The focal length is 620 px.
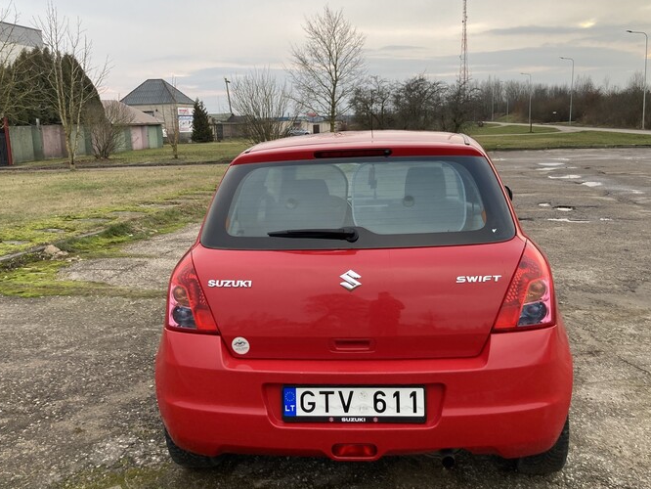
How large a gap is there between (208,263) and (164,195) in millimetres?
12642

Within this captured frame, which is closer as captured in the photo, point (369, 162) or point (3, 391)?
point (369, 162)

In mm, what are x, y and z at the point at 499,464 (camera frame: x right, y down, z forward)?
(817, 1034, 2882)

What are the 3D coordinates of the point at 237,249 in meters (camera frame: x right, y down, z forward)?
(-0.37, 0.02, 2.60)

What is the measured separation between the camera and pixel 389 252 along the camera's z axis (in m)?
2.45

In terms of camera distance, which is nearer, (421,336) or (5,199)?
(421,336)

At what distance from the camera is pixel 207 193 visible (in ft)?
50.1

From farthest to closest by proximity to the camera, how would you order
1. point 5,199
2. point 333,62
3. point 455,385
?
point 333,62, point 5,199, point 455,385

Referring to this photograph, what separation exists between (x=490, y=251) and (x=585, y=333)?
2.66 meters

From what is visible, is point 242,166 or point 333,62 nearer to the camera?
point 242,166

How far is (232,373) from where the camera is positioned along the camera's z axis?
243cm

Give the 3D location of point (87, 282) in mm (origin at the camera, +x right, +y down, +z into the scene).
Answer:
(-2506, 396, 6580)

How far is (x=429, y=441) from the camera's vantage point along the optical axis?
234 centimetres

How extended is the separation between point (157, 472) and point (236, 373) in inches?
33.9

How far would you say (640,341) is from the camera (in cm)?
446

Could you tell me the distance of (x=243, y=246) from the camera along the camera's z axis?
2.61 m

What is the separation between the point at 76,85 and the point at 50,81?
6196mm

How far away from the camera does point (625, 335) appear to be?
4586mm

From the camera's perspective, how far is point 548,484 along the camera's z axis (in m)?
2.72

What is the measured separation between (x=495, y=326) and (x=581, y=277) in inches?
176

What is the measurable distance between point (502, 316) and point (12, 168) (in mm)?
33049

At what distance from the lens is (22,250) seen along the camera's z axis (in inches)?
304

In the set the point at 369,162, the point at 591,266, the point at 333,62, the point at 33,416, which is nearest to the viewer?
the point at 369,162
